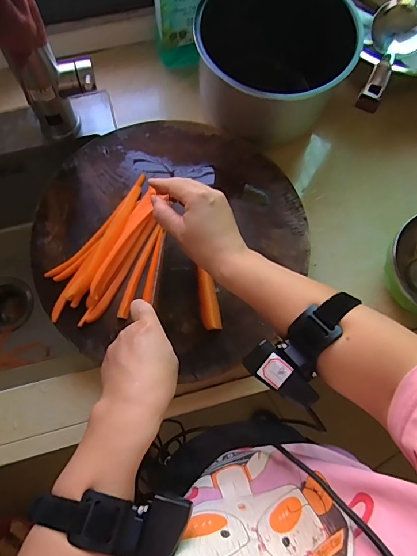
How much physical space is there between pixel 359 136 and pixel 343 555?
0.545 meters

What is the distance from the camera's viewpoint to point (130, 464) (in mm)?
293

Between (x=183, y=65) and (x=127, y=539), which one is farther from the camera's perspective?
(x=183, y=65)

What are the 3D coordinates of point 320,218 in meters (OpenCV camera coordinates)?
(0.165, -0.087, 0.584)

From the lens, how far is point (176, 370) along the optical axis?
36.5 cm

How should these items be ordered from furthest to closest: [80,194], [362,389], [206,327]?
[80,194]
[206,327]
[362,389]

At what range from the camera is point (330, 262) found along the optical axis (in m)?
0.553

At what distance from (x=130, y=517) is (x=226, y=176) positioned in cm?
42.2

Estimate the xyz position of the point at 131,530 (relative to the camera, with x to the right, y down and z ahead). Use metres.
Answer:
(-0.058, 0.190, 0.281)

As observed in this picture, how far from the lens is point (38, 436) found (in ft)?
1.549

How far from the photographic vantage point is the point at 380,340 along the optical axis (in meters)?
0.315

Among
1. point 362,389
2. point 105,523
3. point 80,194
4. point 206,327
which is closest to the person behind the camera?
point 105,523

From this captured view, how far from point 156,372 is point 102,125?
439 mm

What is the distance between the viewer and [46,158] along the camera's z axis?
63.5 centimetres

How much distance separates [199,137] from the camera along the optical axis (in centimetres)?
56.9

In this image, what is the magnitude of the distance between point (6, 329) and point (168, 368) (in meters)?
0.500

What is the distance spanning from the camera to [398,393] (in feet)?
0.962

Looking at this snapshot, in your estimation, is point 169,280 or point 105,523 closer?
point 105,523

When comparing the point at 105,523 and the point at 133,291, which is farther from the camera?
the point at 133,291

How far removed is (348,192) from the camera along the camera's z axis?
1.935 feet

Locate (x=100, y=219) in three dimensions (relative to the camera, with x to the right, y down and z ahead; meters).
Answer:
(-0.148, -0.080, 0.529)

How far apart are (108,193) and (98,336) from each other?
197 mm

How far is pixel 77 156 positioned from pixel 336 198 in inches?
14.95
